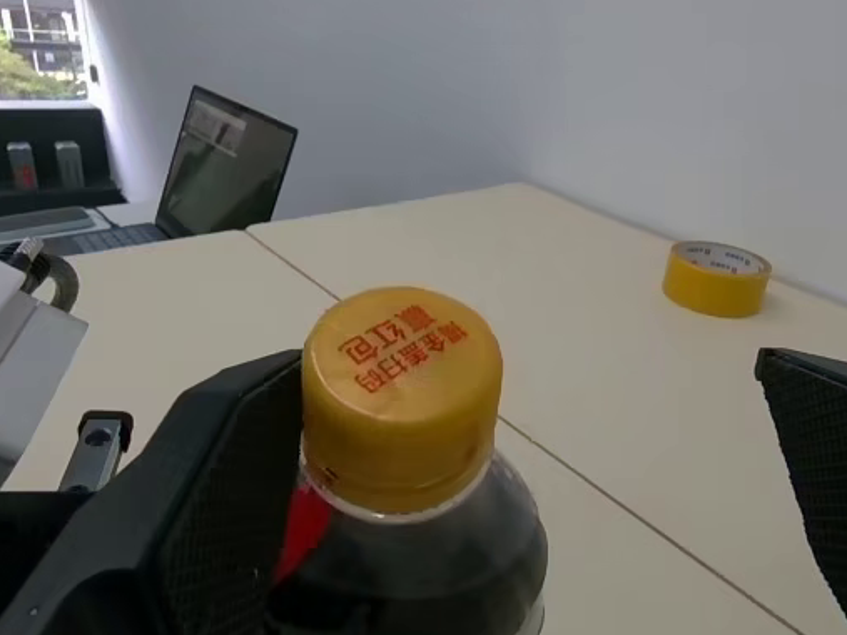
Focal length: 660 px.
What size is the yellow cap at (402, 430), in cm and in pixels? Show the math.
Physical size ≈ 3.2 cm
Endpoints: (402, 288), (402, 512)
Size in the image = 512 - 288 = 224 px
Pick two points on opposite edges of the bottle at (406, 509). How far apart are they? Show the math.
Physical size ≈ 3.8 cm
Endpoints: (298, 491), (544, 534)
Size in the image = sqrt((544 - 298)^2 + (534 - 491)^2) = 250 px
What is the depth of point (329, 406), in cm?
8.0
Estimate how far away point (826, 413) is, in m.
0.086
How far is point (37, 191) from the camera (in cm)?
149.7
